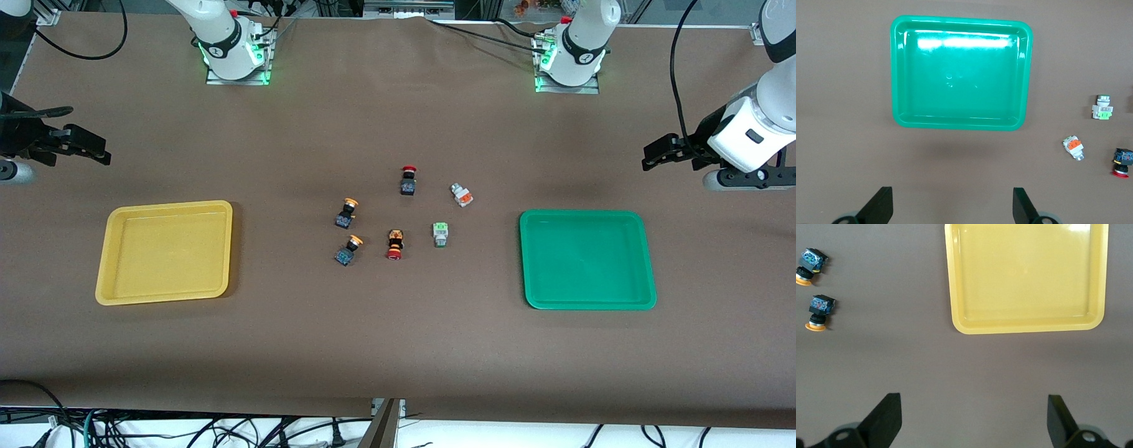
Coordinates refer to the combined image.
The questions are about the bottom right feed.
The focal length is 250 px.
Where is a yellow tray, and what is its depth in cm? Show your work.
Pixel: (954, 269)
Opposite edges: (948, 272), (1106, 266)
Span in the image = √((1106 - 948)² + (272 - 266)²) = 158 px
Actual span ≈ 33.3 cm
Depth = focal length × actual span / span in the image = 250 × 33.3 / 158 = 52.7 cm
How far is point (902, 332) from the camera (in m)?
0.585
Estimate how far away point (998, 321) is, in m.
0.572
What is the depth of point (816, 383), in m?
0.617
